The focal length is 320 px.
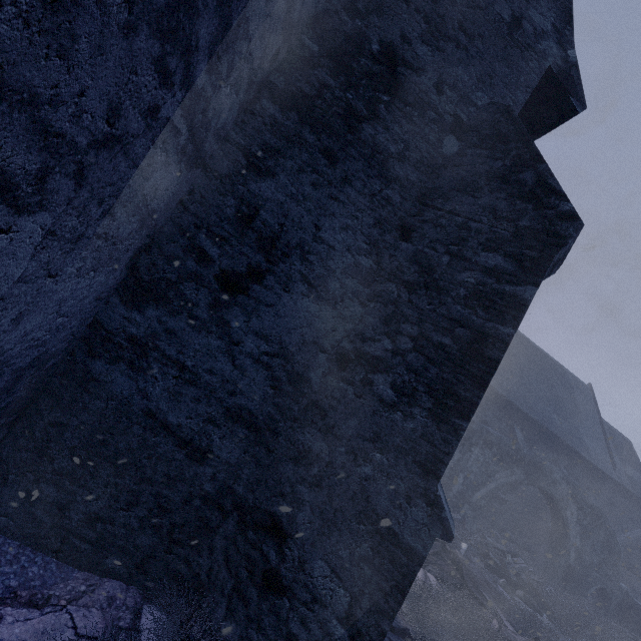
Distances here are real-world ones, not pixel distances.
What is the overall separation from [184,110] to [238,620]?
157 inches

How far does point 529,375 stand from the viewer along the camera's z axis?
22297 millimetres

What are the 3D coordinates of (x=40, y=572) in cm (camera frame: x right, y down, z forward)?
(-231, 208, 265)

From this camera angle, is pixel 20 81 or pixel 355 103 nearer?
pixel 20 81

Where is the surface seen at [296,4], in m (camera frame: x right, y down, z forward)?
(-0.20, -2.70, 2.74)

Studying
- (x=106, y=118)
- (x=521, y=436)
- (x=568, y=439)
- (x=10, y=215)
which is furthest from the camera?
(x=568, y=439)

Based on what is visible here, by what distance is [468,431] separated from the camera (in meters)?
14.6

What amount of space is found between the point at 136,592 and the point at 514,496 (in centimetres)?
2335

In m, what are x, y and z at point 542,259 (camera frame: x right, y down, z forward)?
(1.98, -0.54, 2.86)

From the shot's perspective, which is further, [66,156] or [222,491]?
[222,491]

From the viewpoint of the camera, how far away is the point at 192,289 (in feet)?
9.95

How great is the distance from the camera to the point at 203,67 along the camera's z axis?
2.07 meters

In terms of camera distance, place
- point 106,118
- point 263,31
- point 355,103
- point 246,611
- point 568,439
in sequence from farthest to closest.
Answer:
1. point 568,439
2. point 355,103
3. point 246,611
4. point 263,31
5. point 106,118

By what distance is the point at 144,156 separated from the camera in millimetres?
2074

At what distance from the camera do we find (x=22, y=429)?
2754 mm

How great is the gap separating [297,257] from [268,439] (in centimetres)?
182

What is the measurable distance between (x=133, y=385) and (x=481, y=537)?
1635 cm

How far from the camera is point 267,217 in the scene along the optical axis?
3176mm

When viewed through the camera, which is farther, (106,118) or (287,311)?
(287,311)

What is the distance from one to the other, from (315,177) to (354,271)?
103 centimetres

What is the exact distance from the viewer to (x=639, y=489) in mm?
22969

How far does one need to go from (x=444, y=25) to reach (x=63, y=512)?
6.21m

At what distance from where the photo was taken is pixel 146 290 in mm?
2951
